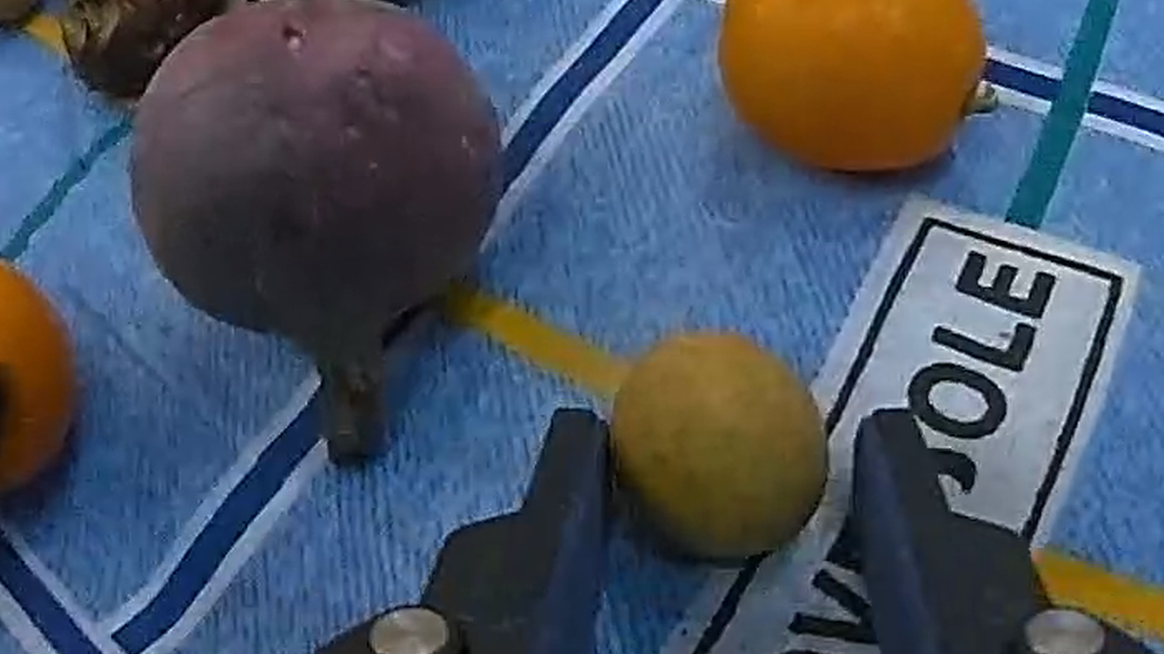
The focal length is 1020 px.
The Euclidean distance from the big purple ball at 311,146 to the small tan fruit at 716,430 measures 5.6cm.
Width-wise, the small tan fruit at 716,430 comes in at 2.4cm.
